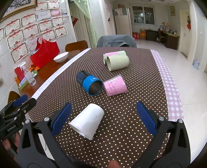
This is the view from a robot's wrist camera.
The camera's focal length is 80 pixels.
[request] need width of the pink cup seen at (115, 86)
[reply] 69 mm
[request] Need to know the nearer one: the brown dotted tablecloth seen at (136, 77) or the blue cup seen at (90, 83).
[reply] The blue cup
